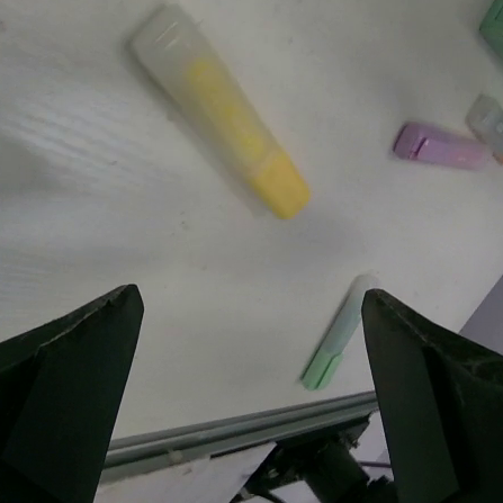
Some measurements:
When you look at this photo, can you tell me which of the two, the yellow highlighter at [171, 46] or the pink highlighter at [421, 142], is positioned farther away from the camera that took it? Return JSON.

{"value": "pink highlighter"}

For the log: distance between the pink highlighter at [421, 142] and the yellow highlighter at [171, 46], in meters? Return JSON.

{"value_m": 0.18}

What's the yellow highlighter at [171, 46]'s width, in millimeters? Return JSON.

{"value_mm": 24}

